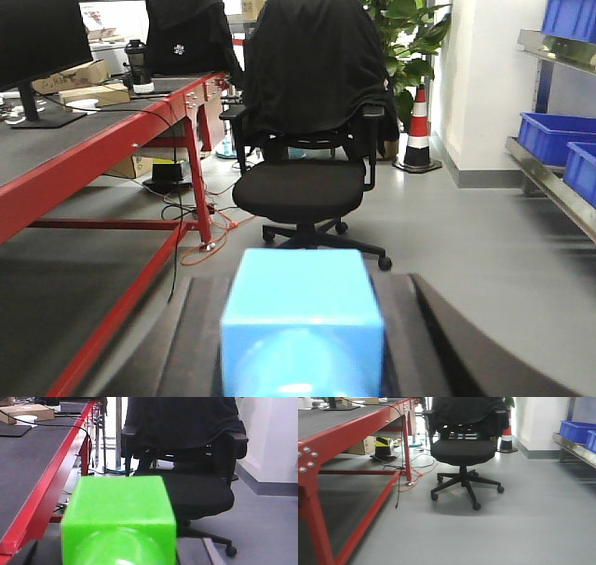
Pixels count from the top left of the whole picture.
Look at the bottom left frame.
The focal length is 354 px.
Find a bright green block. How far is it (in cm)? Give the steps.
Pixel: (117, 513)
Edges: (62, 562), (175, 564)
Size in pixels = sqrt((175 - 62)^2 + (564 - 562)^2) = 113 px
Physical size: about 2.9 cm
Distance from the camera = focal length * physical size / size in pixels = 354 * 2.9 / 113 = 9.1 cm
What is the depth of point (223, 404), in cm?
191.5
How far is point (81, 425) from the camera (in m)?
1.584
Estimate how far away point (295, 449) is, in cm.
263.8
